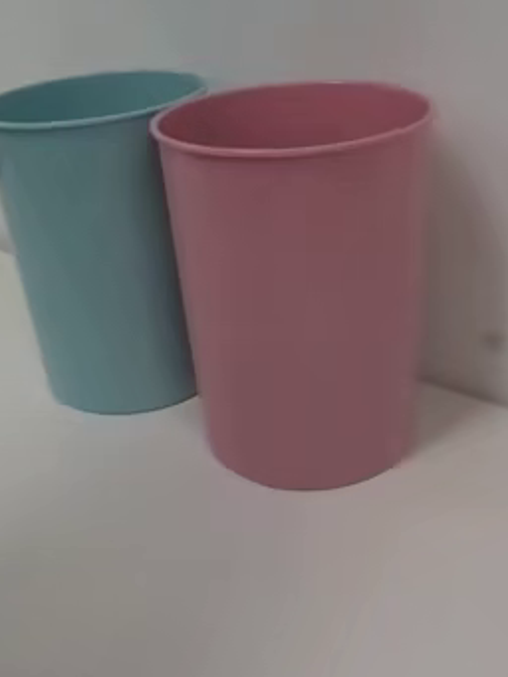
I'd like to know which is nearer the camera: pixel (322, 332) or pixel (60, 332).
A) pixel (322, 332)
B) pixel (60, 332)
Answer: A)
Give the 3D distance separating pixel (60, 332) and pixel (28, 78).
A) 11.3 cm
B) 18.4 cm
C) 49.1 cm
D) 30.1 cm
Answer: D)
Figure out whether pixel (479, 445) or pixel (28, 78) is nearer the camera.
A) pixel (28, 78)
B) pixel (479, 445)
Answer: B)
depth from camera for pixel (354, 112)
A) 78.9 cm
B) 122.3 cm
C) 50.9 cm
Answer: C)
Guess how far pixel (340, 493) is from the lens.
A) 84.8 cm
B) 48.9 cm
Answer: B)
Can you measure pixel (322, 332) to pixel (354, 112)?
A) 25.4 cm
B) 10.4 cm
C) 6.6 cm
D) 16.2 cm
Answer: D)
